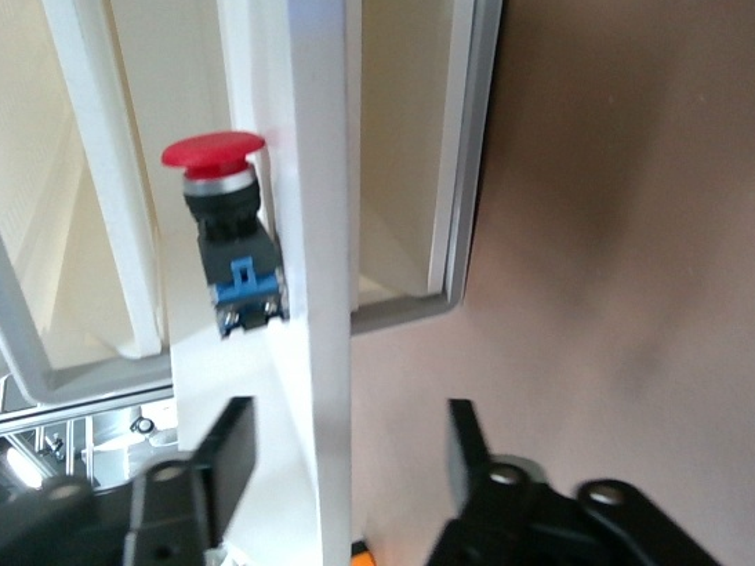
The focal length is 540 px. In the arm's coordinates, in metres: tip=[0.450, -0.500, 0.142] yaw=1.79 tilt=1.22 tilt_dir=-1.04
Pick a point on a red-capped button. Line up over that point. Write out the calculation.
Red-capped button: at (210, 155)
Spot straight below the gripper: (698, 340)
Error right in the picture ≈ -0.073 m
Error up in the picture ≈ 0.078 m
Picture right, in the arm's axes = (cos(yaw), sin(yaw)) = (cos(1.79), sin(1.79)) = (-0.217, 0.976)
Picture up, in the arm's axes = (-sin(yaw), cos(yaw)) = (-0.976, -0.217)
Move = error right × picture right + error up × picture up = -0.073 × (-0.217, 0.976) + 0.078 × (-0.976, -0.217) = (-0.060, -0.088) m
New position = tip + move = (0.450, -0.500) + (-0.060, -0.088) = (0.390, -0.588) m
Distance to move = √((-0.060)² + (-0.088)²) = 0.107 m
Lined up before the move (within 0.02 m)? 0.107 ≥ 0.02, so no
